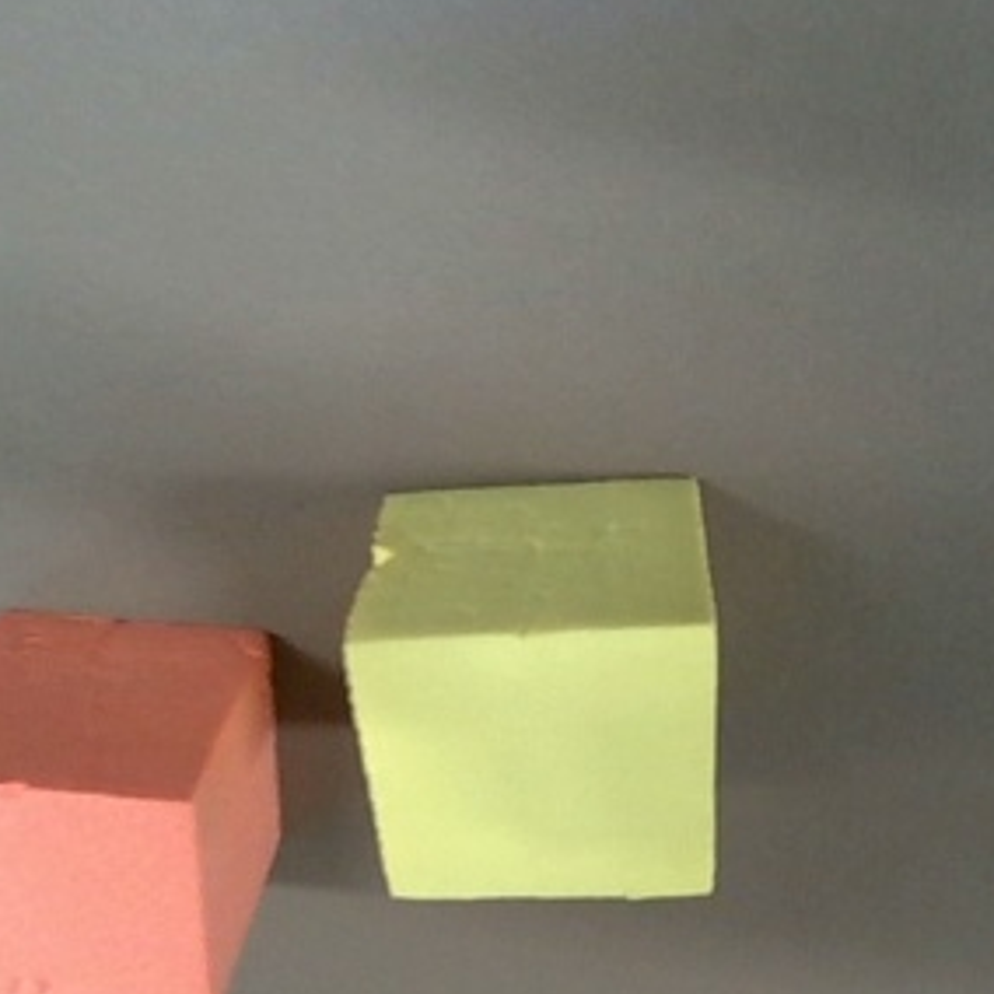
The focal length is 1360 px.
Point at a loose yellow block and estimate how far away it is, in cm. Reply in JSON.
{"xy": [533, 691], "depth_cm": 23.1}
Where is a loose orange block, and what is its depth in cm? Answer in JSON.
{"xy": [78, 817], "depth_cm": 24.6}
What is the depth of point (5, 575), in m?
0.289
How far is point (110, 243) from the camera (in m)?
0.250
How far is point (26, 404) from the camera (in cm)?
26.7
